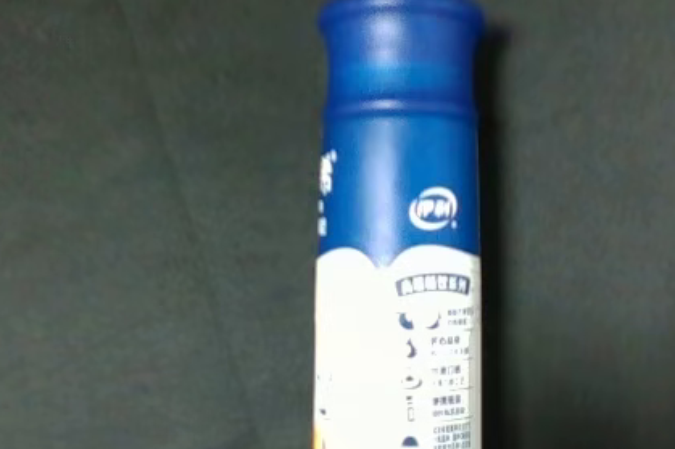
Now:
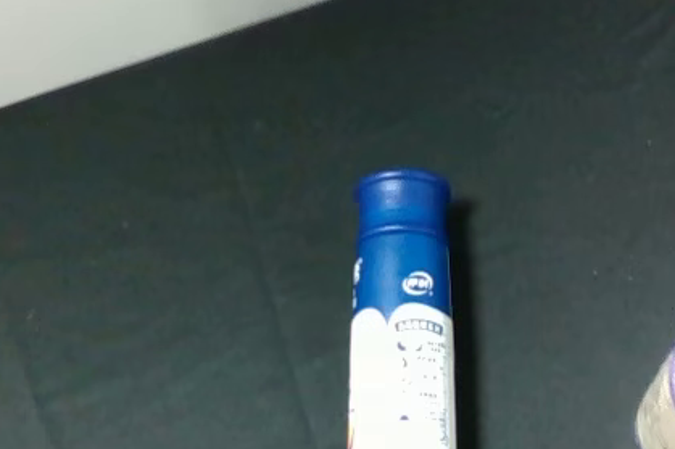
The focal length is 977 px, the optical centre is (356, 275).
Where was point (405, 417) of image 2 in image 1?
[411, 440]
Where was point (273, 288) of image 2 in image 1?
[179, 167]
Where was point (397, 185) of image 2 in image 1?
[397, 25]
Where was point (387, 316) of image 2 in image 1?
[382, 267]
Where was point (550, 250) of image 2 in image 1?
[630, 119]
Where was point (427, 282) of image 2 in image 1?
[448, 205]
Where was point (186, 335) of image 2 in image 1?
[38, 241]
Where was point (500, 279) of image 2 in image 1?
[548, 165]
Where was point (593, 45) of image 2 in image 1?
out of view
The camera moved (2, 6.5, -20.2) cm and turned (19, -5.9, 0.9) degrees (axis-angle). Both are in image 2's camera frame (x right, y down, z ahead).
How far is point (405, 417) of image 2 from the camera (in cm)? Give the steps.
In image 1: (411, 440)
Lens distortion: small
With the camera's turn undone = (411, 440) rotated by (-19, 5.9, -0.9) degrees = (533, 810)
Disparity in y = 810 − 417 = 393 px
Pixels from centre = 810 − 275 = 535 px
Depth = (focal length × move down − pixels from centre × move ahead) ÷ disparity = (977 × 6.5 − 535 × (-20.2)) ÷ 393 = (6350.5 − (-10807)) ÷ 393 = 17157.5 ÷ 393 = 43.7 cm
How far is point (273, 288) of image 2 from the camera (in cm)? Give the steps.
In image 1: (179, 167)
Lens distortion: small
With the camera's turn undone = (179, 167) rotated by (-19, 5.9, -0.9) degrees = (281, 497)
Disparity in y = 497 − 288 = 209 px
Pixels from centre = 497 − 275 = 222 px
Depth = (focal length × move down − pixels from centre × move ahead) ÷ disparity = (977 × 6.5 − 222 × (-20.2)) ÷ 209 = (6350.5 − (-4484.4)) ÷ 209 = 10834.9 ÷ 209 = 51.8 cm
